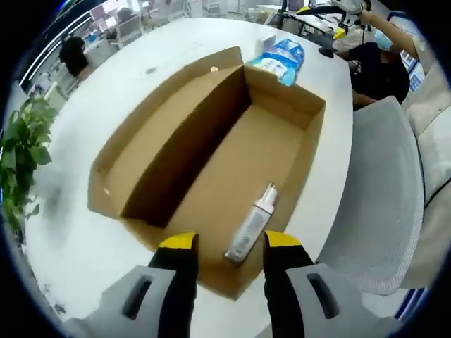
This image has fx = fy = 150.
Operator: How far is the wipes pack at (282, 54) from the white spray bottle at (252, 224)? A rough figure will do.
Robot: Approx. 44 centimeters.
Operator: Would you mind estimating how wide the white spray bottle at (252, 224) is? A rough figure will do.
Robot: Approx. 3 centimeters.
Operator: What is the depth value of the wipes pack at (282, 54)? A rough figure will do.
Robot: Approx. 32 centimeters.
